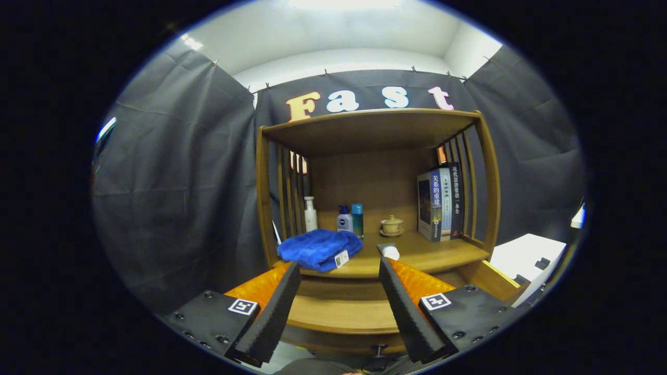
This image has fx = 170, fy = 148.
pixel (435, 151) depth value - 25.2in
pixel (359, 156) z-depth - 29.4in
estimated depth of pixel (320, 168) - 31.0in
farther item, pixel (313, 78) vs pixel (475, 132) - pixel (313, 78)
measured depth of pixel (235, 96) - 44.7in
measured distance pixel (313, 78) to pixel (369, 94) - 25.5in
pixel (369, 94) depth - 45.7in
